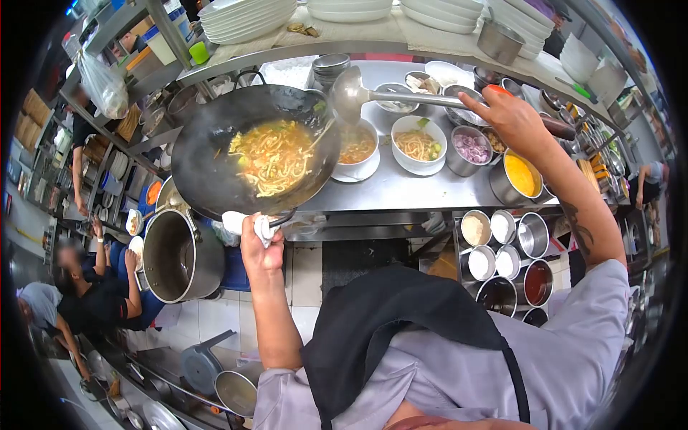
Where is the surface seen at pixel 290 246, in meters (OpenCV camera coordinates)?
(-0.361, 0.243, 1.435)

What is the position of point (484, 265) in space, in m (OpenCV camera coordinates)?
(0.480, 0.190, 0.641)

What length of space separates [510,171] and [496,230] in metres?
0.221

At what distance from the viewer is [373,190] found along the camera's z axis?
2.340ft

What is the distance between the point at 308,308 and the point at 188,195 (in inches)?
45.03

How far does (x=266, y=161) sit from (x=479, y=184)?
72.2 cm

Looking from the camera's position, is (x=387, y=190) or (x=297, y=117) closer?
(x=297, y=117)

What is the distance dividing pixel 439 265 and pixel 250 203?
873mm

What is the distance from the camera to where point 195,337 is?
1.252 metres

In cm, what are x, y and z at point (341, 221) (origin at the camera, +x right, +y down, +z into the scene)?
(-1.8, 5.4, 104.5)

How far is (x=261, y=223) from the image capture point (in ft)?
1.170

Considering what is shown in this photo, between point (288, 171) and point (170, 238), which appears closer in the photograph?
point (288, 171)

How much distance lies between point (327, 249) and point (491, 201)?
1.034 meters

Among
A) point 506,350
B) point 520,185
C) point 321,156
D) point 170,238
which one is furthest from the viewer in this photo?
point 170,238

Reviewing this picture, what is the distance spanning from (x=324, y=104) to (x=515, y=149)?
0.476 metres

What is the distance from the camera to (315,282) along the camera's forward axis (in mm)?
1391

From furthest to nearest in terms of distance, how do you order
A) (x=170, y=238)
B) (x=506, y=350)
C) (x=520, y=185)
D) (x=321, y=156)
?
1. (x=170, y=238)
2. (x=520, y=185)
3. (x=321, y=156)
4. (x=506, y=350)

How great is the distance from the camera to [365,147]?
2.195 ft

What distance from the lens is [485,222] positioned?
0.678 meters

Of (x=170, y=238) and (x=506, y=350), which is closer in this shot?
(x=506, y=350)

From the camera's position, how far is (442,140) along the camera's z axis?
67.7cm

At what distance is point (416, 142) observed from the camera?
683 millimetres

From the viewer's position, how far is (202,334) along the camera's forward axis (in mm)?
1275
